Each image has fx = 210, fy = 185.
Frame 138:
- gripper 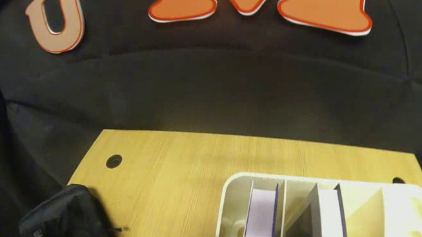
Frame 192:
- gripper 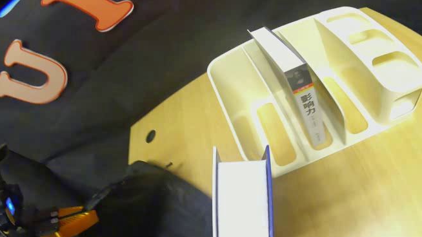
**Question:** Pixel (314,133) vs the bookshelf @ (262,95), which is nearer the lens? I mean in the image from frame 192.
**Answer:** Pixel (314,133)

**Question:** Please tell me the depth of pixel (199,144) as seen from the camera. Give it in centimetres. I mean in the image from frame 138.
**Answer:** ~57.5 cm

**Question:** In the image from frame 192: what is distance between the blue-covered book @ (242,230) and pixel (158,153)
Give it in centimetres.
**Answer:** ~60.0 cm

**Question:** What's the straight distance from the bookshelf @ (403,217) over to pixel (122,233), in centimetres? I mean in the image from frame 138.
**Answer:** ~55.5 cm

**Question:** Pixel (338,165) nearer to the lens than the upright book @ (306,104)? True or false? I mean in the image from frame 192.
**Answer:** False

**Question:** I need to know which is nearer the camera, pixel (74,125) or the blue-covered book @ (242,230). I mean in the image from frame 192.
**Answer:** The blue-covered book @ (242,230)

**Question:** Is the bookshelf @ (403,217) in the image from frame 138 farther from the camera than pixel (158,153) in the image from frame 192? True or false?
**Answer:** False

